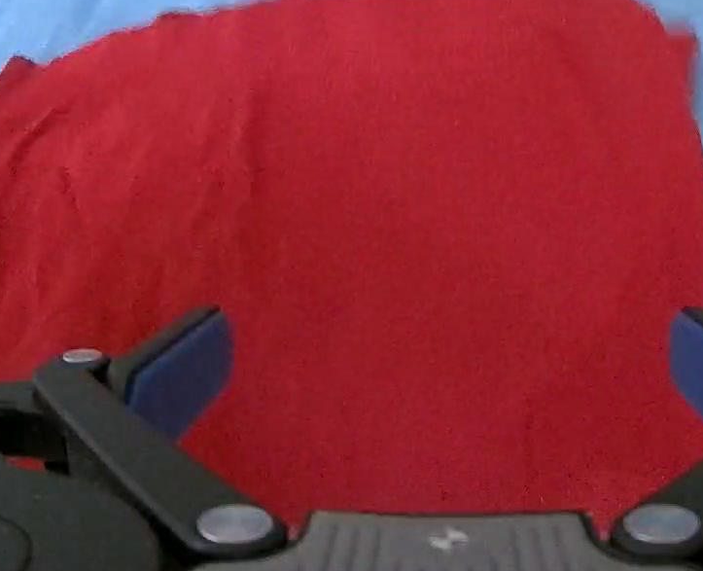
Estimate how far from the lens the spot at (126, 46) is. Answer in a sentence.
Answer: From the viewpoint of this photo, the spot at (126, 46) is 39.9 cm away.
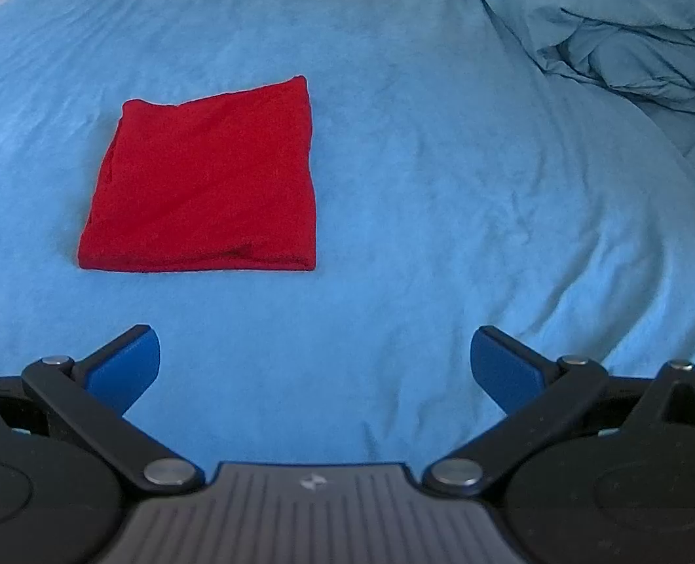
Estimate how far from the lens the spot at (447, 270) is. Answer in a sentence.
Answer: From the viewpoint of this photo, the spot at (447, 270) is 44.5 cm away.
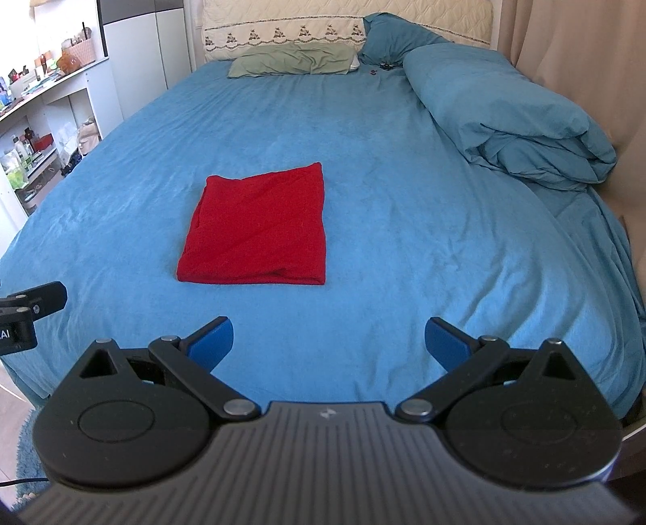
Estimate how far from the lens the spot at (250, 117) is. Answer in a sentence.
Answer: From the viewpoint of this photo, the spot at (250, 117) is 91.2 cm away.
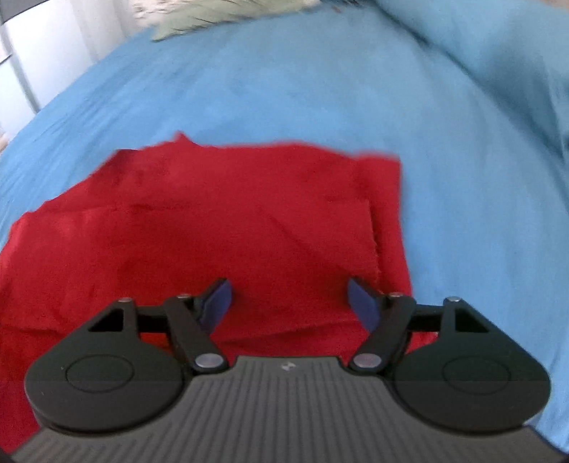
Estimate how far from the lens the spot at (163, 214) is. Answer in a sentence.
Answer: From the viewpoint of this photo, the spot at (163, 214) is 17.8 cm away.
